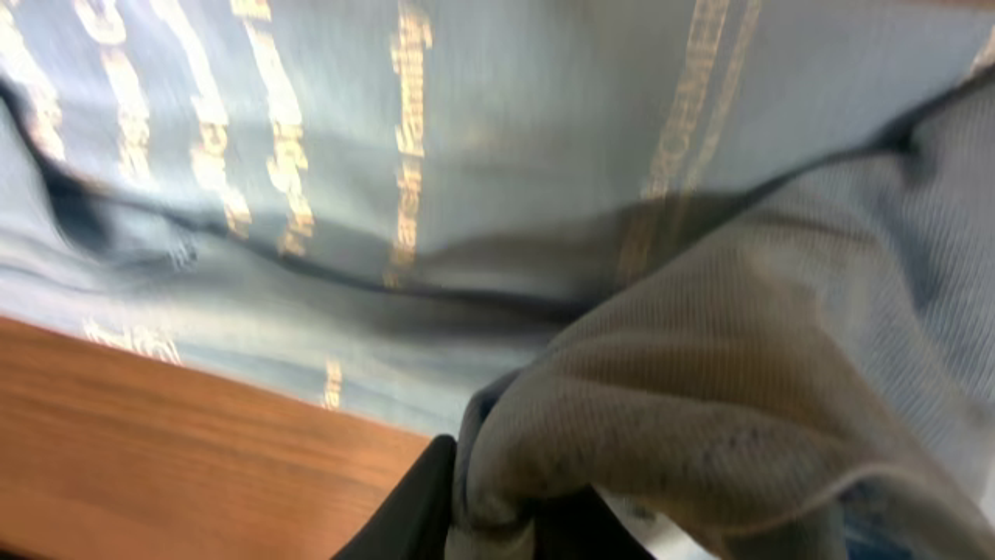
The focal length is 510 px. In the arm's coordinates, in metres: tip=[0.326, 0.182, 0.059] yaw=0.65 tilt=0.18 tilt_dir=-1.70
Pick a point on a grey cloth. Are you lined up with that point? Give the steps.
Grey cloth: at (762, 395)
Spot straight below the gripper: (519, 296)
Error right in the picture ≈ 0.050 m
Error up in the picture ≈ 0.011 m (measured in the arm's xy plane; from this camera angle, the point appears below the landing spot)
Picture right, in the arm's axes = (cos(yaw), sin(yaw)) = (cos(0.65), sin(0.65)) = (0.796, 0.605)
Picture up, in the arm's axes = (-sin(yaw), cos(yaw)) = (-0.605, 0.796)
Move = error right · picture right + error up · picture up = 0.050 · (0.796, 0.605) + 0.011 · (-0.605, 0.796) = (0.033, 0.039) m
Target = tip + move = (0.326, 0.182) + (0.033, 0.039) = (0.359, 0.221) m
Length of the move = √(0.033² + 0.039²) = 0.051 m
Lined up (within 0.02 m)? 0.051 ≥ 0.02, so no
